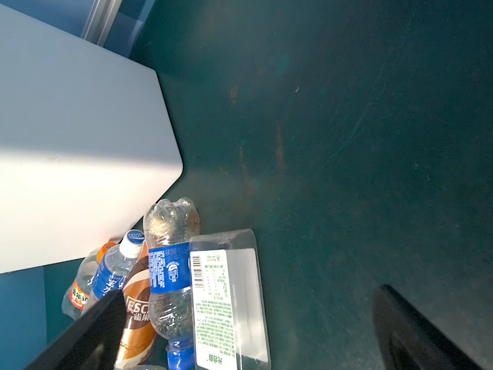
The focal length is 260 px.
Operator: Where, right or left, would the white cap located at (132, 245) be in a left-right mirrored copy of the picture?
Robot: Right.
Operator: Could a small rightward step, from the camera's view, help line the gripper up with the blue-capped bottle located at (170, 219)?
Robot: No.
